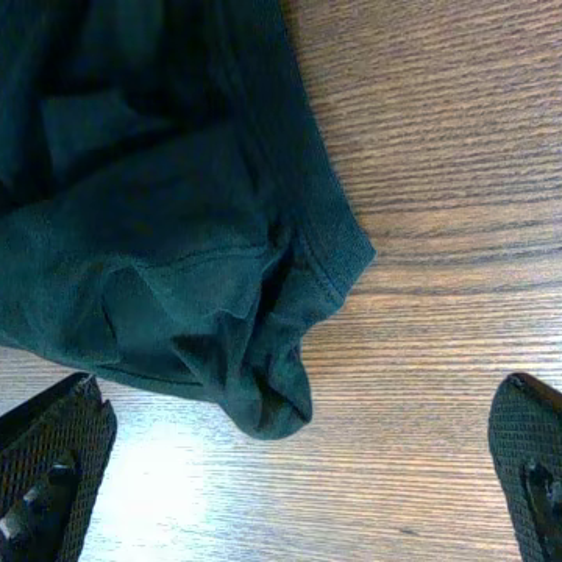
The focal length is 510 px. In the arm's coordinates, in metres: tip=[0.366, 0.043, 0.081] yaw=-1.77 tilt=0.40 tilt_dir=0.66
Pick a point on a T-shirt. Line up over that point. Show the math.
T-shirt: at (75, 205)
Where the gripper would land: (379, 334)
Gap right in the picture ≈ -0.111 m
Gap up in the picture ≈ 0.045 m
Picture right, in the arm's axes = (cos(yaw), sin(yaw)) = (cos(-1.77), sin(-1.77)) = (-0.198, -0.980)
Picture up, in the arm's axes = (-sin(yaw), cos(yaw)) = (0.980, -0.198)
Move = gap right · picture right + gap up · picture up = -0.111 · (-0.198, -0.980) + 0.045 · (0.980, -0.198) = (0.066, 0.100) m
Target = tip + move = (0.366, 0.043) + (0.066, 0.100) = (0.432, 0.143) m
Distance to move = √(0.066² + 0.100²) = 0.120 m
Lined up to begin with (within 0.02 m)? 0.120 ≥ 0.02, so no
